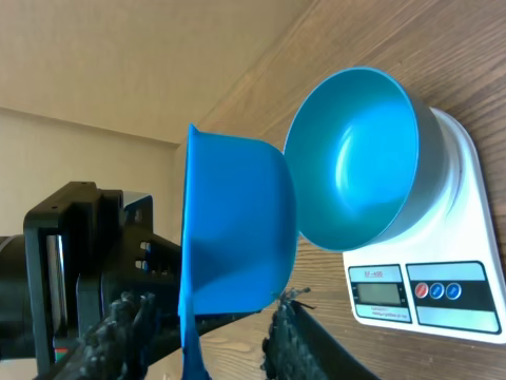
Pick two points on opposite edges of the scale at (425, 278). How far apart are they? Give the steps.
Real size ~ 15.0 cm
Opposite edges: (343, 255), (490, 221)
Apparent size = sqrt((490 - 343)**2 + (255 - 221)**2) = 151 px
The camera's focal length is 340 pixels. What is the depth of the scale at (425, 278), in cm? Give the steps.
Distance from the camera = focal length * real size / apparent size = 340 * 15.0 / 151 = 33.8 cm
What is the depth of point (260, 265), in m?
0.12
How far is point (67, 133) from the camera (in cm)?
91.5
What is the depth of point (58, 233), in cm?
12.8
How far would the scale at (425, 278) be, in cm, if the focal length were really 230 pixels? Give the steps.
Distance from the camera = focal length * real size / apparent size = 230 * 15.0 / 151 = 22.8 cm
